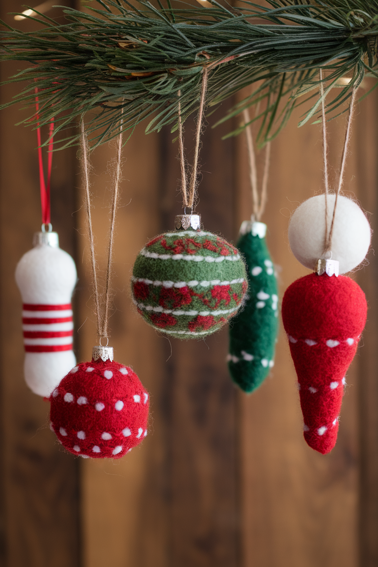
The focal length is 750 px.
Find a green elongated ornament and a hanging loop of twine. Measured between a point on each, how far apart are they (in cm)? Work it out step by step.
Green elongated ornament: pixel (254, 312), depth ≈ 52.0 cm
Hanging loop of twine: pixel (116, 180), depth ≈ 41.8 cm
Difference in the image plane ≈ 11.6 cm
Depth difference = 52.0 − 41.8 = 10.2 cm
Distance = √(difference in the image plane² + depth difference²) = √(11.6² + 10.2²) = 15.4 cm
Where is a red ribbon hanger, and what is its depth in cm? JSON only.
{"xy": [41, 174], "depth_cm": 49.9}
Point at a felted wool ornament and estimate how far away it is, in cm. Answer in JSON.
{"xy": [322, 348], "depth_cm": 40.0}
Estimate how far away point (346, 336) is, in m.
0.399
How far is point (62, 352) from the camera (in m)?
0.505
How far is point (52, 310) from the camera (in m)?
0.503
